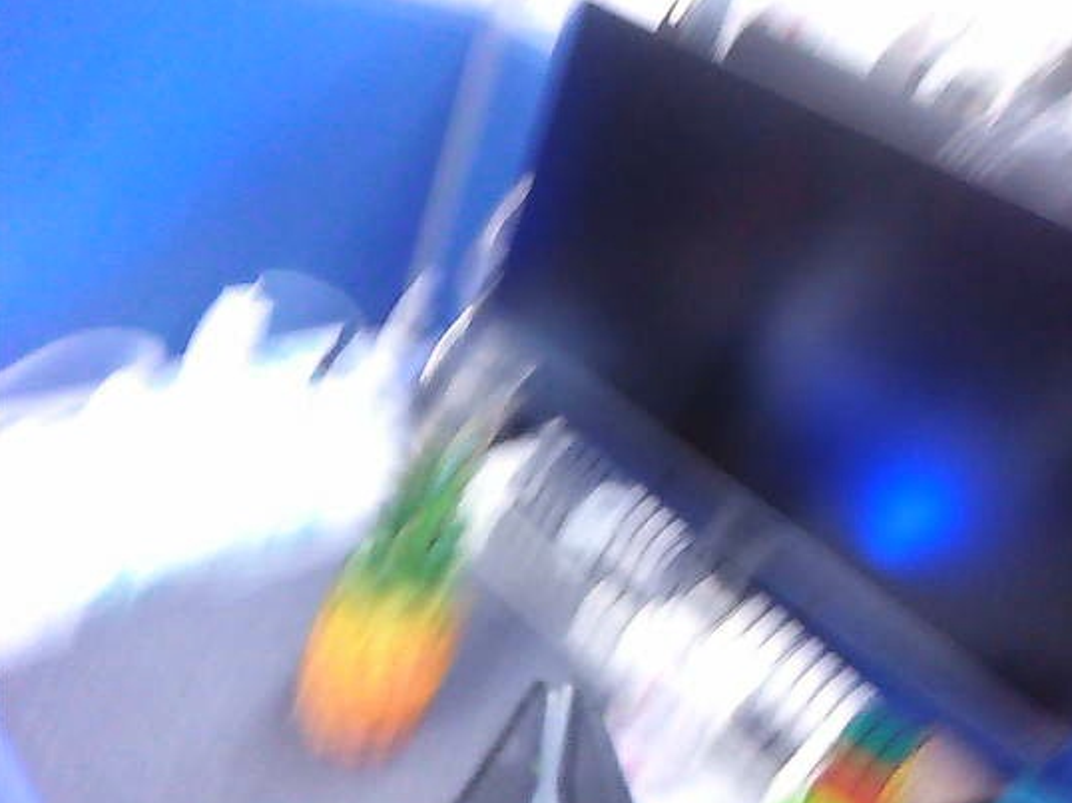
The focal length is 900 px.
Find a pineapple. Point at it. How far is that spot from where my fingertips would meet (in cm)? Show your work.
Where the fingertips would meet: pixel (558, 696), depth ≈ 9.6 cm
Pineapple: pixel (385, 626), depth ≈ 61.5 cm
Ahead = object depth - fingertip depth = 61.5 - 9.6 = 51.9 cm
Right of the fingertips ≈ -16.5 cm
Down from the fingertips ≈ 15.4 cm
Total distance = sqrt(ahead^2 + right^2 + down^2) = sqrt(51.9^2 + (-16.5)^2 + 15.4^2) = 56.6 cm
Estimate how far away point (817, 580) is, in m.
0.74
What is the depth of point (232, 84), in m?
0.81
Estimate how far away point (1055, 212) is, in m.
0.59
